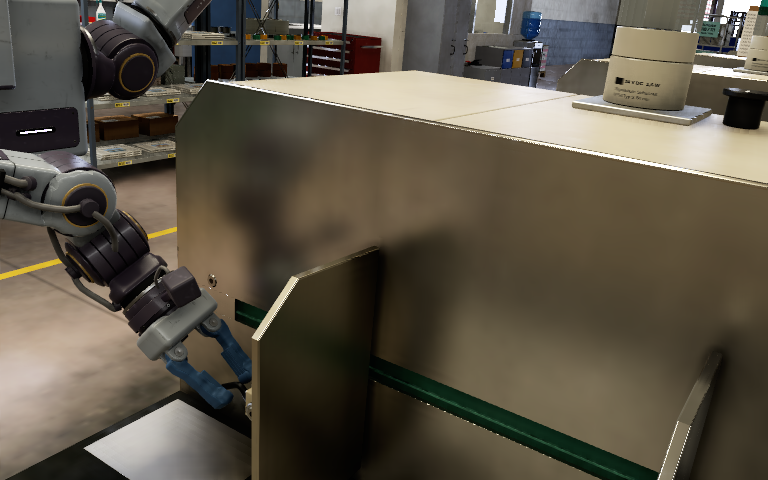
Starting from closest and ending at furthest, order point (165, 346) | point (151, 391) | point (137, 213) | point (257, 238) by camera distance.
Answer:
point (165, 346)
point (257, 238)
point (151, 391)
point (137, 213)

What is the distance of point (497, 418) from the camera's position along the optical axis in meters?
0.581

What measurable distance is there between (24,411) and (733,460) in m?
2.252

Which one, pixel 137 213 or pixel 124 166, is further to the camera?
pixel 124 166

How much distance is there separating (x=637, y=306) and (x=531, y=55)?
30.732ft

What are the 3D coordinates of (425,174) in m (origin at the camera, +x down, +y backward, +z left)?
(-0.054, -0.559, -0.034)

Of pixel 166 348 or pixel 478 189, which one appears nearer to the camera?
pixel 478 189

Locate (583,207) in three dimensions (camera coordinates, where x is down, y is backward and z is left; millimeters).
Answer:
(-23, -491, -144)

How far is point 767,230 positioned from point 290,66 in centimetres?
967.5

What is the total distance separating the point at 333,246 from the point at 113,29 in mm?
551

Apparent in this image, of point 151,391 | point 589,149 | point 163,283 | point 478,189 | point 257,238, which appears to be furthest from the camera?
point 151,391

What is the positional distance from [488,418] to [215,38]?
502.5 cm

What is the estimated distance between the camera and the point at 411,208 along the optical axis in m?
0.575

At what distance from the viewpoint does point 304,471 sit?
586mm

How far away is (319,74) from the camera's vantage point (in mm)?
7192

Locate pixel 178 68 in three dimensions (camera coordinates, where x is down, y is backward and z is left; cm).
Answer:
(-139.8, -553.9, 167.6)

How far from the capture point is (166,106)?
5.898 meters

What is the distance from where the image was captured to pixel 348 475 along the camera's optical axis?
65.6cm

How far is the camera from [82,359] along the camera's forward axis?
99.00 inches

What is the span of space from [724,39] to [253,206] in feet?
39.538

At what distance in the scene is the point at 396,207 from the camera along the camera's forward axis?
22.96 inches

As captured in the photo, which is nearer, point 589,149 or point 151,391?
point 589,149

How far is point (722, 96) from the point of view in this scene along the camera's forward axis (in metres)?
1.443
